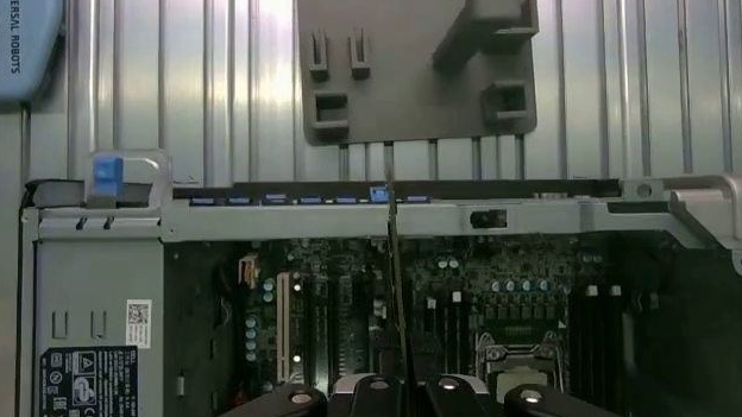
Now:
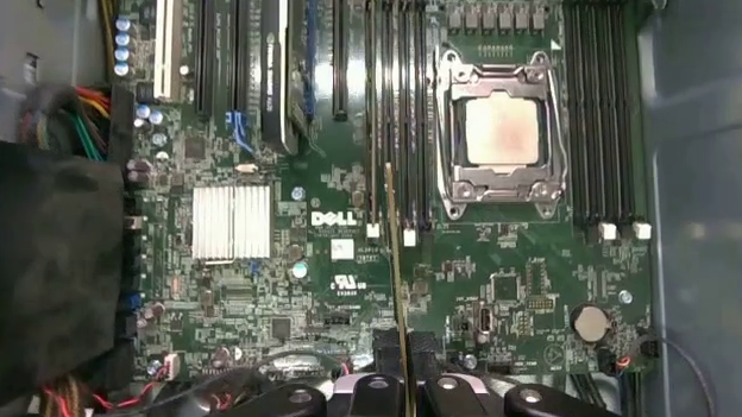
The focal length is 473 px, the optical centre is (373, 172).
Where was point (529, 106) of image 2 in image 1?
[542, 376]
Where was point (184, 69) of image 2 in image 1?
[297, 357]
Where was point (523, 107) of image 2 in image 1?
[537, 377]
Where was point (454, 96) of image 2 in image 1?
[489, 371]
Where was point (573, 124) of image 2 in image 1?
[573, 382]
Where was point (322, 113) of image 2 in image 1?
hidden
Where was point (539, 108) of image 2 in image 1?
[549, 377]
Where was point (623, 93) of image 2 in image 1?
[610, 362]
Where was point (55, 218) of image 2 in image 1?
out of view
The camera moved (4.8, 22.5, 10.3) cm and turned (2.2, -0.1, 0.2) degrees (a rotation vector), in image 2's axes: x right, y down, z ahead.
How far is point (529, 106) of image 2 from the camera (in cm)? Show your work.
In image 1: (542, 376)
Lens distortion: small
Without the rotation = (542, 376) rotated by (-2.2, 0.1, -0.2) degrees = (547, 397)
Shift in y = 397 - 106 = 291 px
Pixels from centre = 397 - 172 = 225 px
Depth = (focal length * move down - pixels from centre * move ahead) / shift = (473 * 22.5 - 225 * 10.3) / 291 = (10642.5 - 2317.5) / 291 = 8325 / 291 = 28.6 cm
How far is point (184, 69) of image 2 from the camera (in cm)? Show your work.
In image 1: (297, 357)
Lens distortion: small
Without the rotation = (297, 357) rotated by (-2.2, 0.1, -0.2) degrees = (297, 378)
Shift in y = 378 - 69 = 309 px
Pixels from centre = 378 - 172 = 206 px
Depth = (focal length * move down - pixels from centre * move ahead) / shift = (473 * 22.5 - 206 * 10.3) / 309 = (10642.5 - 2121.8) / 309 = 8520.7 / 309 = 27.6 cm
